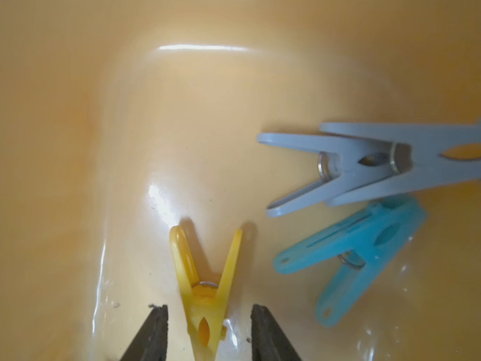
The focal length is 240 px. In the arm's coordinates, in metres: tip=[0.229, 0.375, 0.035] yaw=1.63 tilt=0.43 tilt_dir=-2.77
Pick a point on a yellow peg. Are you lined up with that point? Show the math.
Yellow peg: pixel (202, 309)
Going straight down, the gripper lands at: (212, 307)
Error right in the image ≈ -0.005 m
Error up in the image ≈ -0.001 m
Image right, in the arm's axes = (cos(yaw), sin(yaw)) = (cos(1.63), sin(1.63)) = (-0.059, 0.998)
Image up, in the arm's axes = (-sin(yaw), cos(yaw)) = (-0.998, -0.059)
Move = error right · image right + error up · image up = -0.005 · (-0.059, 0.998) + (-0.001) · (-0.998, -0.059) = (0.001, -0.005) m
New position = tip + move = (0.229, 0.375) + (0.001, -0.005) = (0.230, 0.370) m
Length of the move = √(0.001² + (-0.005)²) = 0.005 m
Lined up (within 0.02 m)? 0.005 < 0.02, so yes
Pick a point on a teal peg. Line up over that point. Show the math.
Teal peg: pixel (358, 253)
Going straight down, the gripper lands at: (212, 307)
Error right in the image ≈ 0.055 m
Error up in the image ≈ 0.025 m
Image right, in the arm's axes = (cos(yaw), sin(yaw)) = (cos(1.63), sin(1.63)) = (-0.059, 0.998)
Image up, in the arm's axes = (-sin(yaw), cos(yaw)) = (-0.998, -0.059)
Move = error right · image right + error up · image up = 0.055 · (-0.059, 0.998) + 0.025 · (-0.998, -0.059) = (-0.028, 0.053) m
New position = tip + move = (0.229, 0.375) + (-0.028, 0.053) = (0.201, 0.428) m
Length of the move = √((-0.028)² + 0.053²) = 0.060 m
Lined up before moving (within 0.02 m)? 0.060 ≥ 0.02, so no
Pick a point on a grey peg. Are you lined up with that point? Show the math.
Grey peg: pixel (395, 161)
Going straight down, the gripper lands at: (212, 307)
Error right in the image ≈ 0.064 m
Error up in the image ≈ 0.057 m
Image right, in the arm's axes = (cos(yaw), sin(yaw)) = (cos(1.63), sin(1.63)) = (-0.059, 0.998)
Image up, in the arm's axes = (-sin(yaw), cos(yaw)) = (-0.998, -0.059)
Move = error right · image right + error up · image up = 0.064 · (-0.059, 0.998) + 0.057 · (-0.998, -0.059) = (-0.061, 0.061) m
New position = tip + move = (0.229, 0.375) + (-0.061, 0.061) = (0.168, 0.436) m
Length of the move = √((-0.061)² + 0.061²) = 0.086 m
Lined up (within 0.02 m)? 0.086 ≥ 0.02, so no
